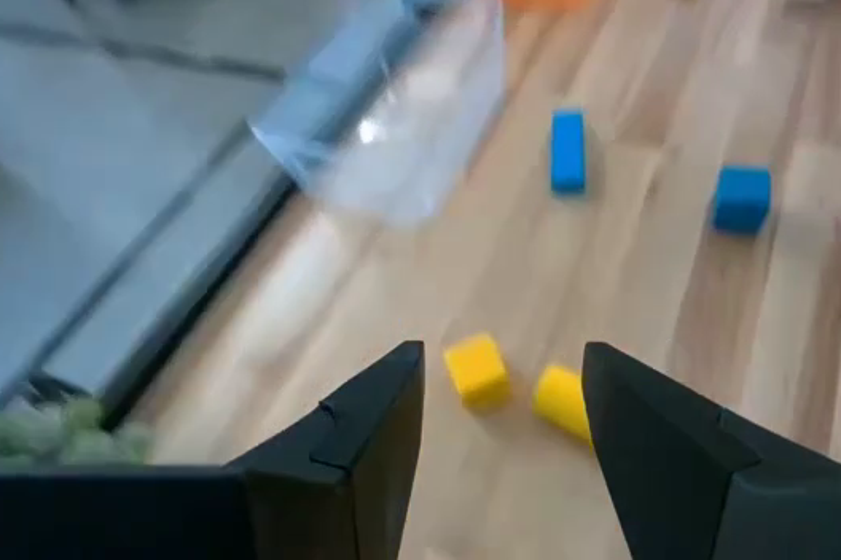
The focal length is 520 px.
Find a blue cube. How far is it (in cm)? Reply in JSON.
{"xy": [743, 194], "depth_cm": 32.6}
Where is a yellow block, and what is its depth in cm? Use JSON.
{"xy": [473, 361], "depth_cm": 29.8}
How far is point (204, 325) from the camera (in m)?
0.389
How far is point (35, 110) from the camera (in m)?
2.440
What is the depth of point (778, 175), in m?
0.363
